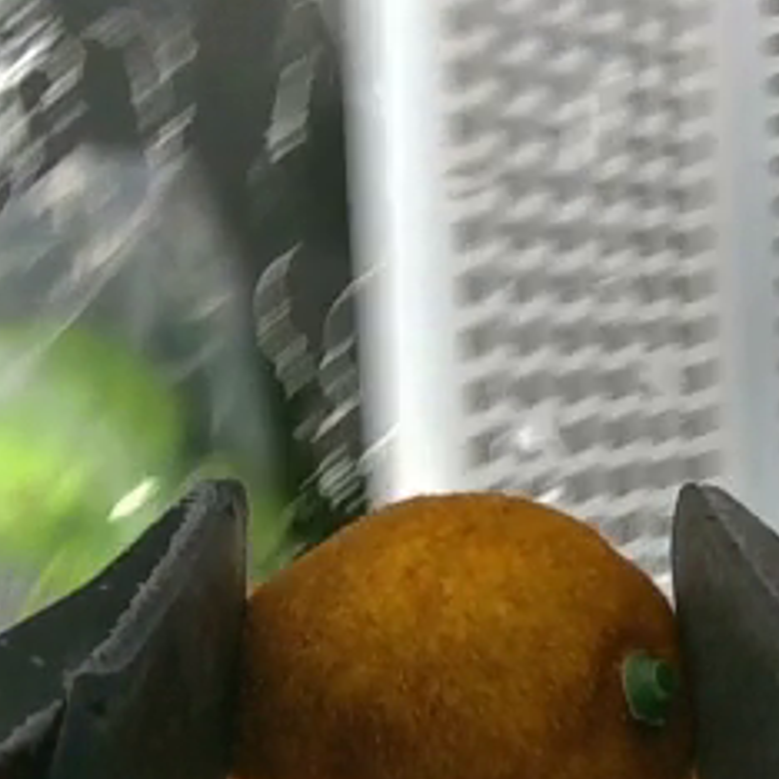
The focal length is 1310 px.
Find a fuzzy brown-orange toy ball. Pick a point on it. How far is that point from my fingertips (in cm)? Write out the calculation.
Where the fingertips would meet: pixel (463, 514), depth ~ 14.9 cm
Fuzzy brown-orange toy ball: pixel (461, 777), depth ~ 11.0 cm
Ahead = object depth - fingertip depth = 11.0 - 14.9 = -3.9 cm
Right of the fingertips ~ 0.0 cm
Down from the fingertips ~ 1.7 cm
Distance = sqrt(ahead**2 + right**2 + down**2) = sqrt((-3.9)**2 + 0.0**2 + 1.7**2) = 4.3 cm
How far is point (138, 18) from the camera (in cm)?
41.6
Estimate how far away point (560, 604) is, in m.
0.119
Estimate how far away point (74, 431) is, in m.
0.380
